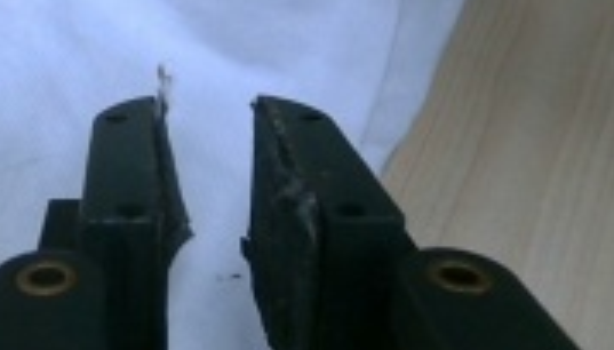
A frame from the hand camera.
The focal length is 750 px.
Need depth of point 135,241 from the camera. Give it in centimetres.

I'd say 7.0 centimetres.

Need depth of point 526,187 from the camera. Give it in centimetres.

I'd say 20.2 centimetres.

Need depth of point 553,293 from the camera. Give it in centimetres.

I'd say 19.6 centimetres.

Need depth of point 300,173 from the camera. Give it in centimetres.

I'd say 7.9 centimetres.

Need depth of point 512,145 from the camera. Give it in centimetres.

I'd say 20.5 centimetres.

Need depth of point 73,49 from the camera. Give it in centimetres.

I'd say 11.3 centimetres.

